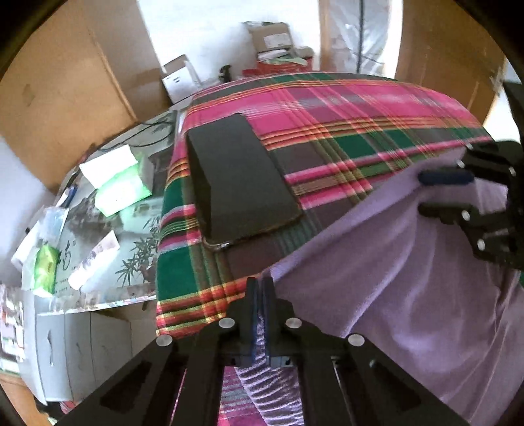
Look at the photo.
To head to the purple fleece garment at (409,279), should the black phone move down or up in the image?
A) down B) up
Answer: A
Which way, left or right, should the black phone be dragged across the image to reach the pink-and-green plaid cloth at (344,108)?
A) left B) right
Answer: B
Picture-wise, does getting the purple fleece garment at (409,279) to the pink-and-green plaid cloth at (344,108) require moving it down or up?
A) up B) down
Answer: A
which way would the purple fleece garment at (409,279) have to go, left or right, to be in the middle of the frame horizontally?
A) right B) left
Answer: B
